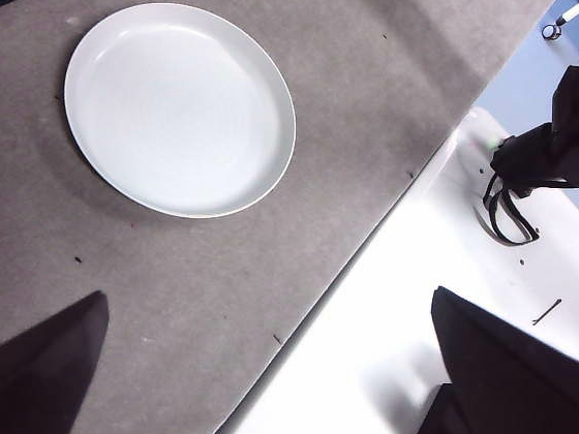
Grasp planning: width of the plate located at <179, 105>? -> Approximately 18.9 centimeters
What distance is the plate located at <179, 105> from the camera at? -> Approximately 39.1 centimeters
